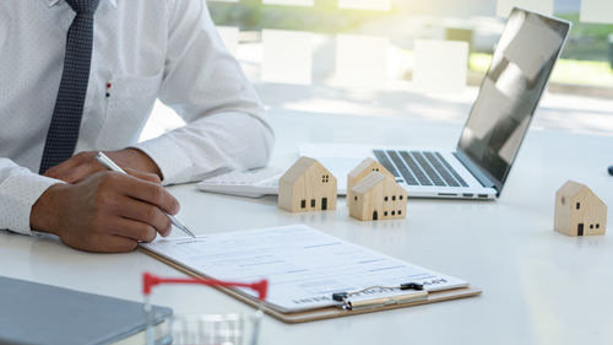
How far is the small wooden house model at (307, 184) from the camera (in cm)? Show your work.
Edges: (278, 184), (337, 184)
Real size ≈ 7.2 cm
Size in pixels = 337 - 278 = 59 px
Focal length ≈ 1400 px
Distance from the camera = focal length × real size / size in pixels = 1400 × 7.2 / 59 = 170.8 cm
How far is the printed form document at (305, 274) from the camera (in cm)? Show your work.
Edges: (141, 245), (468, 284)
Real size ≈ 33.9 cm
Size in pixels = √((468 - 141)² + (284 - 245)²) = 329 px
Distance from the camera = focal length × real size / size in pixels = 1400 × 33.9 / 329 = 144.3 cm
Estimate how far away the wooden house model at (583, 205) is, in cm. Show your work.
Edges: (574, 181), (574, 237)
Real size ≈ 6.6 cm
Size in pixels = 237 - 181 = 56 px
Distance from the camera = focal length × real size / size in pixels = 1400 × 6.6 / 56 = 165.0 cm
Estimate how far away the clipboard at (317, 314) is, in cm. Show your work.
Edges: (144, 253), (481, 292)
Real size ≈ 32.5 cm
Size in pixels = √((481 - 144)² + (292 - 253)²) = 339 px
Distance from the camera = focal length × real size / size in pixels = 1400 × 32.5 / 339 = 134.2 cm
